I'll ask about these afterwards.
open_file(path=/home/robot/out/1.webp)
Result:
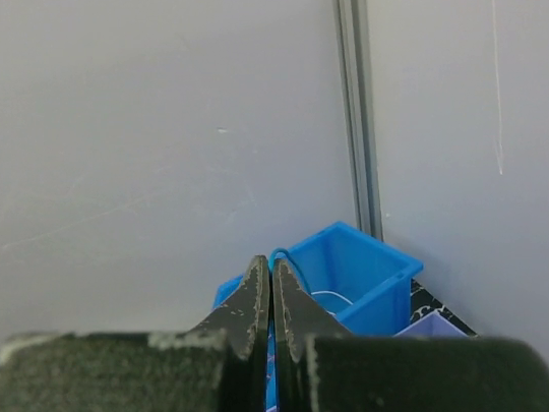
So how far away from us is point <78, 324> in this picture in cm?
55.6 centimeters

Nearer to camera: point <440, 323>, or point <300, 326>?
point <300, 326>

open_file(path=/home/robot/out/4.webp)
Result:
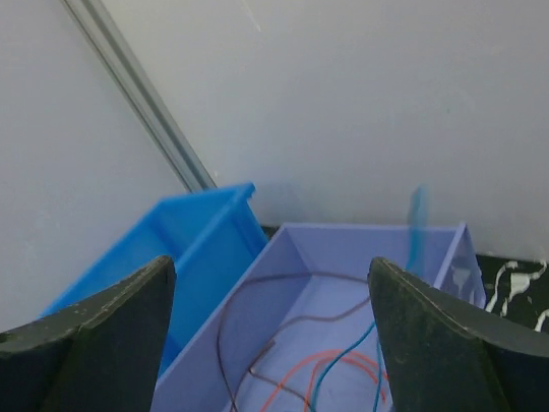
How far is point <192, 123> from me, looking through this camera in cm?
49.8 centimeters

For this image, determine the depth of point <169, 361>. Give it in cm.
30.2 centimeters

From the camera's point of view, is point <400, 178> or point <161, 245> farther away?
point <161, 245>

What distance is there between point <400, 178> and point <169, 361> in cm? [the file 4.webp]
24.0 centimeters

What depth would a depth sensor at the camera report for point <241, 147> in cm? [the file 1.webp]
53.8 centimeters

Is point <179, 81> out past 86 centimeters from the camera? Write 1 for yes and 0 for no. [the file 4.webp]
0

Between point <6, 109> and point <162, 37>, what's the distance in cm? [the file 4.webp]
18.4 centimeters

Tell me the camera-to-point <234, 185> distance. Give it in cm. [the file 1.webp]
55.7 centimeters

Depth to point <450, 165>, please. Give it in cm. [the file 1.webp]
44.1 centimeters

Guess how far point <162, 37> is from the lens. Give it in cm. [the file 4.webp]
42.2 centimeters

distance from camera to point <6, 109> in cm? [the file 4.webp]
42.3 centimeters

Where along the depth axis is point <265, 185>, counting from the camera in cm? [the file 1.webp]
57.4 centimeters

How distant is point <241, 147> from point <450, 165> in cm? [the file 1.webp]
26.0 centimeters

